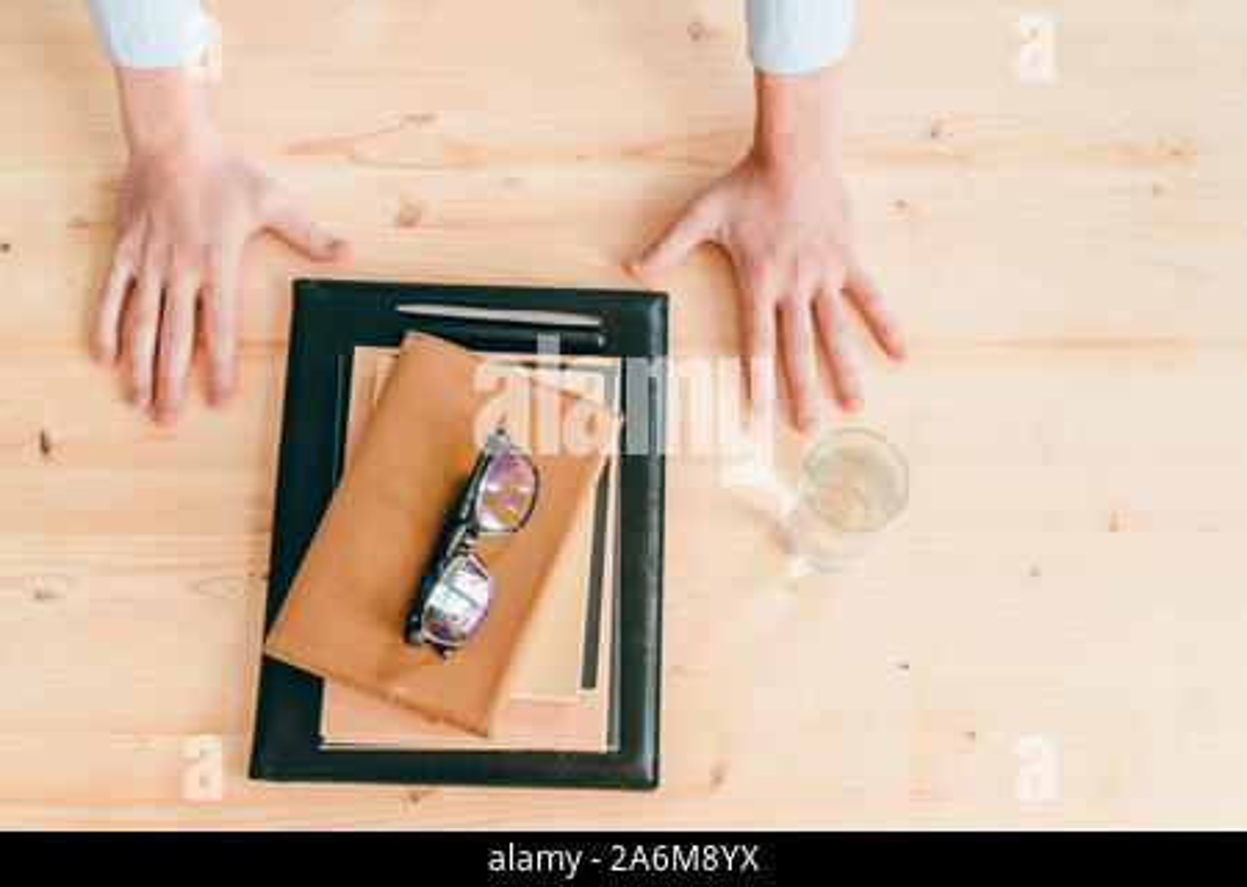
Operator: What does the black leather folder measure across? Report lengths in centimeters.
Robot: Around 24.4 centimeters, I'd say.
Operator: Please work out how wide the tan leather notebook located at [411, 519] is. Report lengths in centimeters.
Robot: Just about 13.6 centimeters.
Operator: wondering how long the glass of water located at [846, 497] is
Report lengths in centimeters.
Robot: 9.4 centimeters.
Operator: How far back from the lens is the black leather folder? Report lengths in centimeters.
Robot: 77.0 centimeters.
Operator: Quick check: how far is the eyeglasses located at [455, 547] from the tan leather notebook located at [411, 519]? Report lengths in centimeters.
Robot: Somewhere around 3.5 centimeters.
